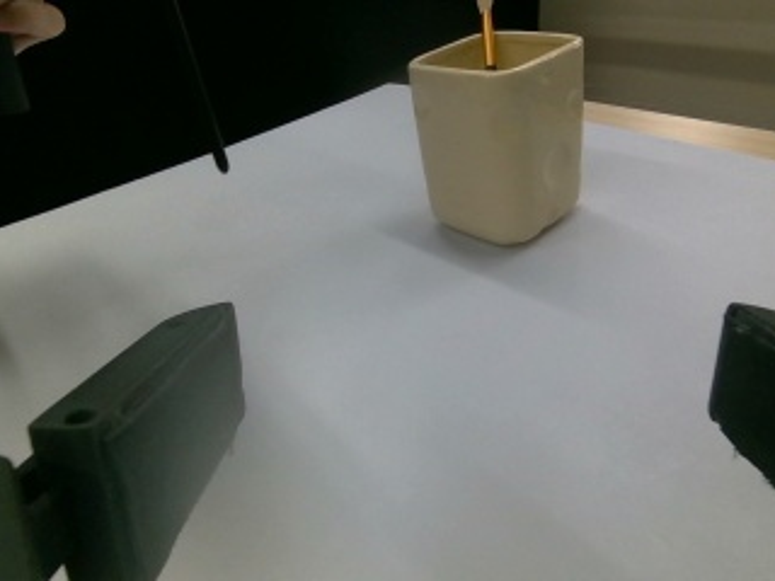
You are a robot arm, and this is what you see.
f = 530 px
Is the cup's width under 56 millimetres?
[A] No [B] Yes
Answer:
A
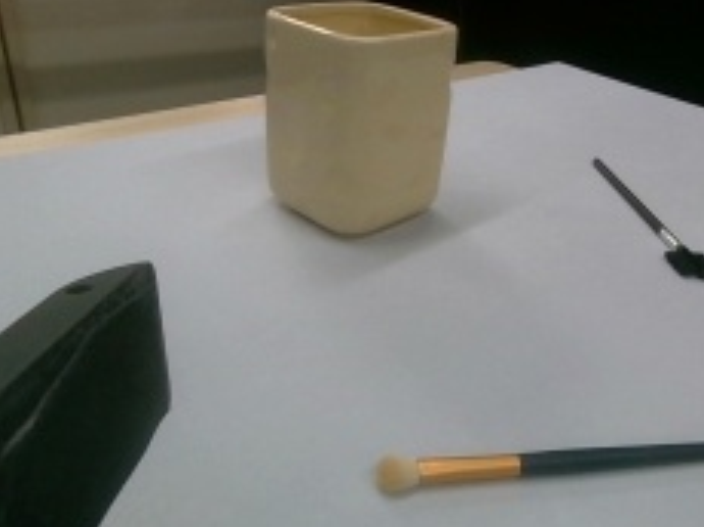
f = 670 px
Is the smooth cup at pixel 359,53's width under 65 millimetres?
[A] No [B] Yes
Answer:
A
